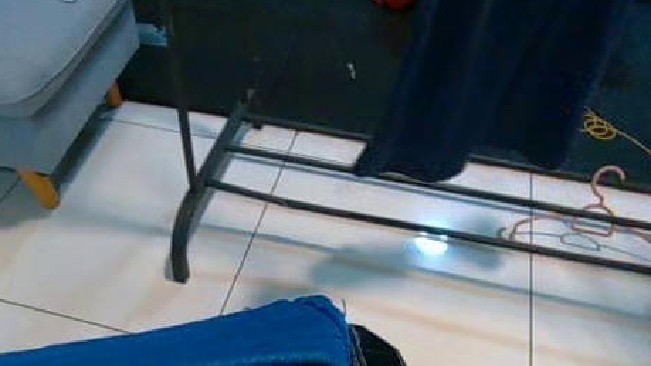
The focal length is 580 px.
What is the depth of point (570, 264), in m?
1.152
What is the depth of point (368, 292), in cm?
110.3
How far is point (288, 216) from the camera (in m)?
1.228
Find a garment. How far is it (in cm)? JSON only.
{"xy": [522, 13], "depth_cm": 67.7}
